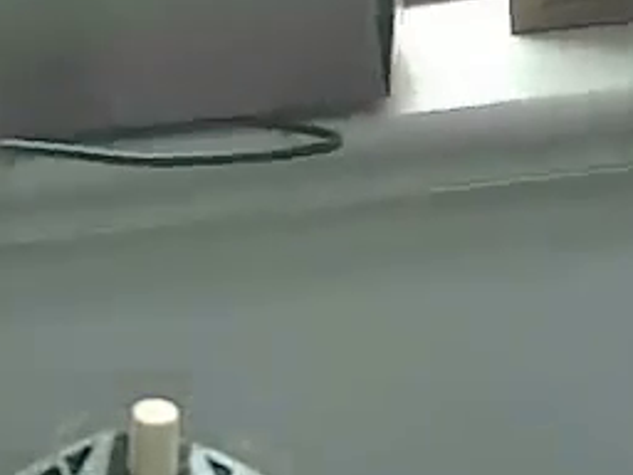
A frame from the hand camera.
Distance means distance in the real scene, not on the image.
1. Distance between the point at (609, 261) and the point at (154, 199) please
15.0 centimeters
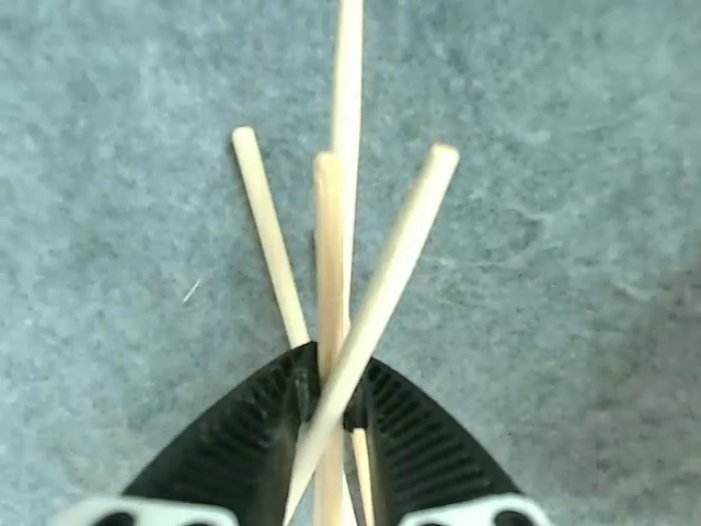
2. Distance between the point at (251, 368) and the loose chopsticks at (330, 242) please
5.9 centimeters
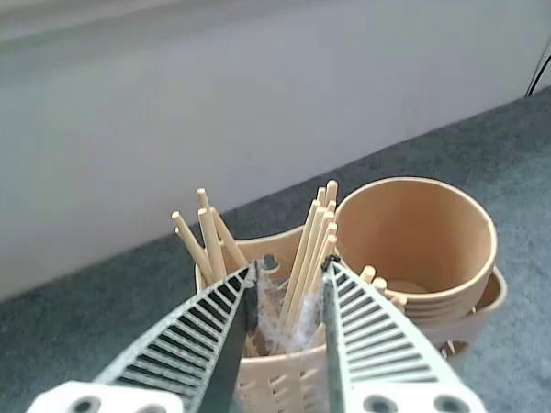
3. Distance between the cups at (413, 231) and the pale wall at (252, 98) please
23.3 centimeters
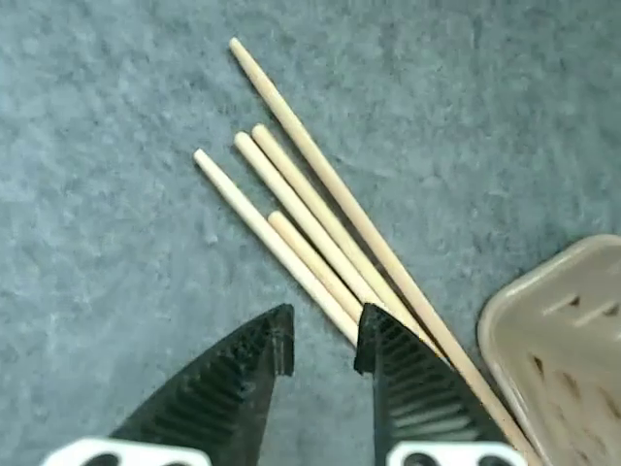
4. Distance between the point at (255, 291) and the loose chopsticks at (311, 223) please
3.2 centimeters
